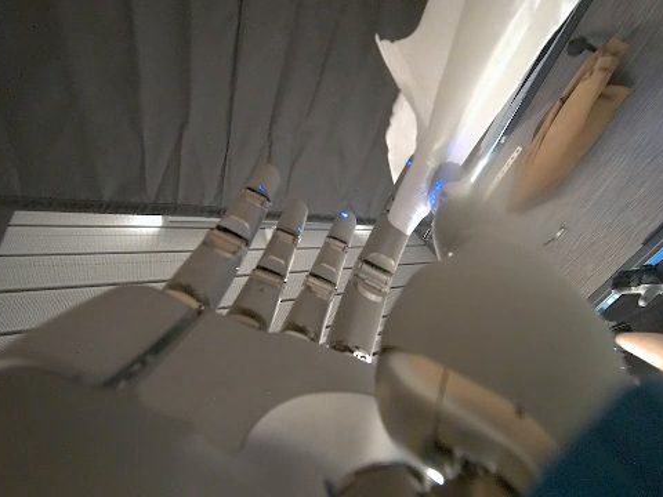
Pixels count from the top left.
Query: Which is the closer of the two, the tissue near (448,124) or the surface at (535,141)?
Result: tissue near (448,124)
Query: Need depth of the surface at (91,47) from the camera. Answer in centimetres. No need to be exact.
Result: 53
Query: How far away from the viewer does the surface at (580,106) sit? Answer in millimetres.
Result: 1506
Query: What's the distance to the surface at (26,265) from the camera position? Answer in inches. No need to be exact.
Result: 52
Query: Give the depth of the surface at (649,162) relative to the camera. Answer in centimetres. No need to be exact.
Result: 138
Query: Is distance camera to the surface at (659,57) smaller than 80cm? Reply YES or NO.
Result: NO
